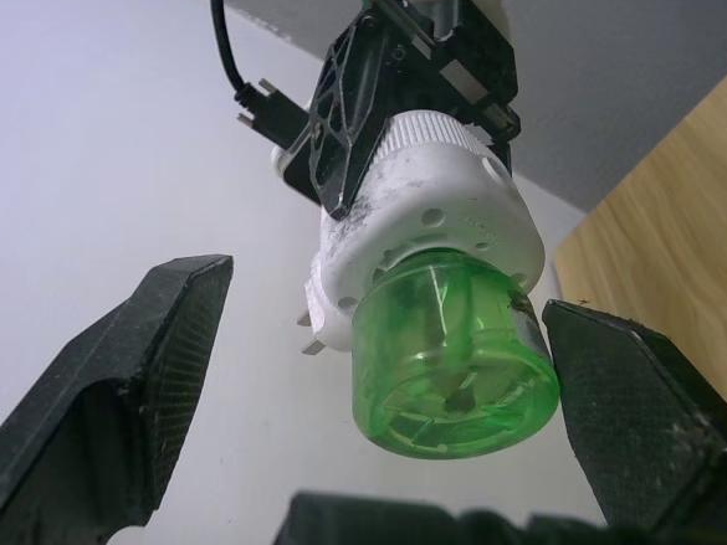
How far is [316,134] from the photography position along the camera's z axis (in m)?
0.142

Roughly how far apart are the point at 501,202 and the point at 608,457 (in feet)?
0.177

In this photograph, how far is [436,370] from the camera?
0.305ft

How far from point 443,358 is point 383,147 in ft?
0.185

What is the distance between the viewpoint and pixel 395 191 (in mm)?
106

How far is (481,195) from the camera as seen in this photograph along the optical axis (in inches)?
4.13

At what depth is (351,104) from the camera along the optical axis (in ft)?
0.433

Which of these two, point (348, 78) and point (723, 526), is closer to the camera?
point (723, 526)

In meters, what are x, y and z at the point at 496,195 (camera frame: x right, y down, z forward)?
(0.029, -0.017, 0.107)

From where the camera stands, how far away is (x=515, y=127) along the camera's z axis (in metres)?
0.179

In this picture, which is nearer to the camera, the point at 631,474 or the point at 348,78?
the point at 631,474

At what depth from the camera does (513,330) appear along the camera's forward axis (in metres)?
0.098

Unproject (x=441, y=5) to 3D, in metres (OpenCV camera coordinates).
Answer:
(0.026, -0.090, 0.164)

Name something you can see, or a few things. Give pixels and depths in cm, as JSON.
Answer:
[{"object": "bottle", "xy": [452, 374], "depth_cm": 9.4}]

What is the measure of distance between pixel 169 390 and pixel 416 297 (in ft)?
0.173

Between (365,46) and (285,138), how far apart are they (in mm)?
53

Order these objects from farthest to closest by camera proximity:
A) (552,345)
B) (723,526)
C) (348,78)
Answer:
(348,78) → (552,345) → (723,526)

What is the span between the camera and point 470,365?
0.306ft
